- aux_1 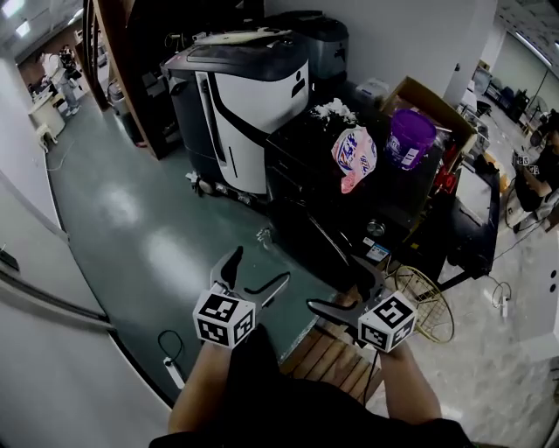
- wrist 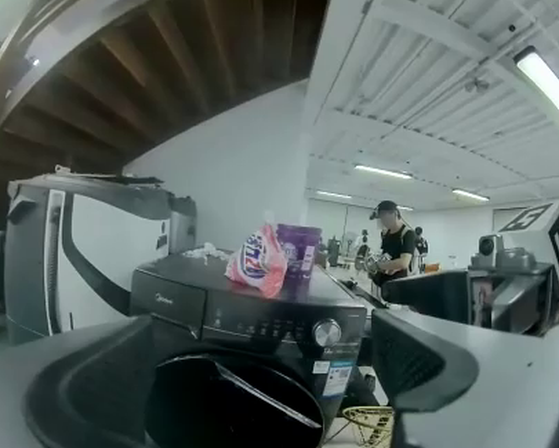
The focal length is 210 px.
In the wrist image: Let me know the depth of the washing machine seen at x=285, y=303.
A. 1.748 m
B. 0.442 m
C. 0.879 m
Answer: B.
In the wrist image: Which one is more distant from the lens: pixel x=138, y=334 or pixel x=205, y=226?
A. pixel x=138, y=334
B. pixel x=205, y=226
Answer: B.
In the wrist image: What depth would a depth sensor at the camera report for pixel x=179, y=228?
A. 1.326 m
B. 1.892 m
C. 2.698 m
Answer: A.
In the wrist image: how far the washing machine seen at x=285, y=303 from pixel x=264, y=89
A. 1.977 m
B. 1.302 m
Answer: A.
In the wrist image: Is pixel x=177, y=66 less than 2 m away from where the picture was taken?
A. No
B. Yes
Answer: B.
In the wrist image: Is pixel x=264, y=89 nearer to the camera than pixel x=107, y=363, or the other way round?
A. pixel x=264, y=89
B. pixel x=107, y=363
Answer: B.
